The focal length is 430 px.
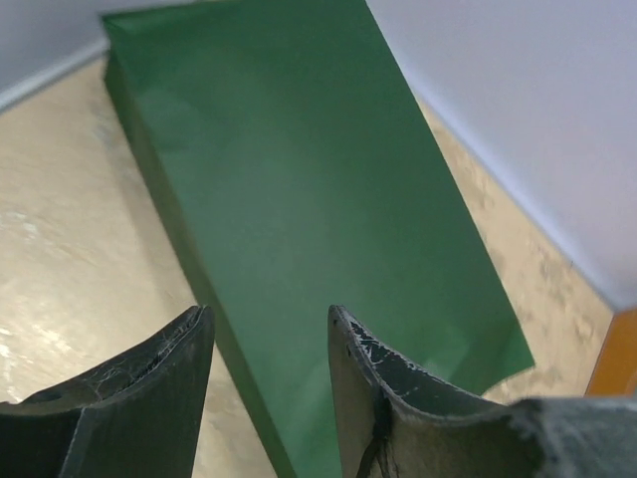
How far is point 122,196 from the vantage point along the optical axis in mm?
342

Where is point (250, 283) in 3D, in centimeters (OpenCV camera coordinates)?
(-4.5, 2.9, 27.7)

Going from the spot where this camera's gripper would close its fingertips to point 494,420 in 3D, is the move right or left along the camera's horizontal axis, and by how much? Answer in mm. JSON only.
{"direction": "right", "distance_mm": 33}

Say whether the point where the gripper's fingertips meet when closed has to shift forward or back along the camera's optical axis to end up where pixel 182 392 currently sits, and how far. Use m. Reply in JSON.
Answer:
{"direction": "back", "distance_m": 0.047}

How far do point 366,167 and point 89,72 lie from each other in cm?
25.4

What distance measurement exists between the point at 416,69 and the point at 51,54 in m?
0.404

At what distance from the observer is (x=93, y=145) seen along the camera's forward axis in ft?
1.125

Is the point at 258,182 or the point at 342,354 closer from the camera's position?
the point at 342,354

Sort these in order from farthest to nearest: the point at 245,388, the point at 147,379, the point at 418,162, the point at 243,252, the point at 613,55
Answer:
1. the point at 613,55
2. the point at 418,162
3. the point at 245,388
4. the point at 243,252
5. the point at 147,379

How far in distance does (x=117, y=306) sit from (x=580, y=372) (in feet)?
1.682

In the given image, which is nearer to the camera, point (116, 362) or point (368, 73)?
point (116, 362)

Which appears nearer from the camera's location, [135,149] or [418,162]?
[135,149]

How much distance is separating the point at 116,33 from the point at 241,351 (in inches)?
9.28

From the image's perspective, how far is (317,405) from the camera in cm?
26.8

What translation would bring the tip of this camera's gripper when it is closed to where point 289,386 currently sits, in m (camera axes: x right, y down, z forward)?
(-0.002, 0.067, 0.118)

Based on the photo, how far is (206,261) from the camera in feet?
0.884

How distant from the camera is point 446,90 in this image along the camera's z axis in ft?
1.752

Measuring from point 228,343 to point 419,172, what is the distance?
20.8 centimetres

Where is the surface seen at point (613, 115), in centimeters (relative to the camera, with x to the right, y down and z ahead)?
(29.6, -12.4, 44.8)

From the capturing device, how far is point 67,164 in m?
0.330

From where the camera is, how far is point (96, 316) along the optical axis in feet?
1.013

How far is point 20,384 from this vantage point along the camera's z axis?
276mm

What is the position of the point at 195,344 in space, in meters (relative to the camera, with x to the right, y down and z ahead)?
(-0.033, 0.028, 0.114)

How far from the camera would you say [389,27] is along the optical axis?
523 mm

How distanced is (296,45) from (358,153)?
0.338 feet

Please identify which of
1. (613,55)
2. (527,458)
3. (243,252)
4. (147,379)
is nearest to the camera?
(527,458)

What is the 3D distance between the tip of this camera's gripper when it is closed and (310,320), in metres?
0.139
